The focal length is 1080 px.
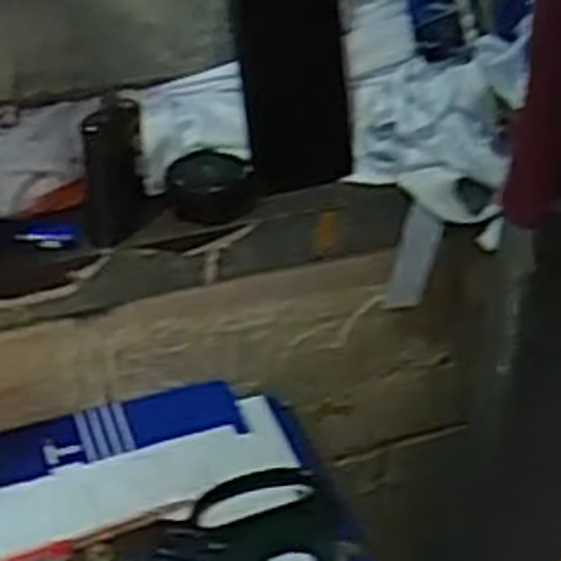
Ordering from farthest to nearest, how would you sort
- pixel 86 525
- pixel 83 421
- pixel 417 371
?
1. pixel 417 371
2. pixel 83 421
3. pixel 86 525

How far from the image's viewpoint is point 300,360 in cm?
83.8

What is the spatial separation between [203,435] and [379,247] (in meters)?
0.185

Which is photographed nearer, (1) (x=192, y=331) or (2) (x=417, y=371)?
(1) (x=192, y=331)

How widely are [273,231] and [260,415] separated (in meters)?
0.141

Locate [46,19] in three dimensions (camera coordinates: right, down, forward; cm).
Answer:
(-14.9, -16.6, 67.4)

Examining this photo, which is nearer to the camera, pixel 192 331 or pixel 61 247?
pixel 61 247

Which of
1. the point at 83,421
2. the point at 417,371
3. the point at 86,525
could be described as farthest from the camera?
the point at 417,371

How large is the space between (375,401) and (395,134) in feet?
0.790

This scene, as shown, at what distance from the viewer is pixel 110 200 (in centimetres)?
72.5

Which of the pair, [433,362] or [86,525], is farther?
[433,362]

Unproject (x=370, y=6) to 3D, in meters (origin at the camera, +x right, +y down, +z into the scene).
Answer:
(0.064, -0.195, 0.759)

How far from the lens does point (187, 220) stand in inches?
28.35

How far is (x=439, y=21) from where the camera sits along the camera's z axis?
723mm

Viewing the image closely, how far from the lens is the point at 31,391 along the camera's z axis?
75.3cm

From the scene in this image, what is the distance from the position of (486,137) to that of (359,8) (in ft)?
0.422

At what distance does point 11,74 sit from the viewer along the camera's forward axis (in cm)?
69.7

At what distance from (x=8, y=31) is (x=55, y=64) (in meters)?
0.046

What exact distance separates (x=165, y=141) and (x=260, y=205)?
0.079 metres

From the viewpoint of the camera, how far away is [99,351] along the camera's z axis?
0.756m

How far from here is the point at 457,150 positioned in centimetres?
76.1

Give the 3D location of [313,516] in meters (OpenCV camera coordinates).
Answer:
(0.021, 0.151, 0.706)

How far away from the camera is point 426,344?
0.880 m
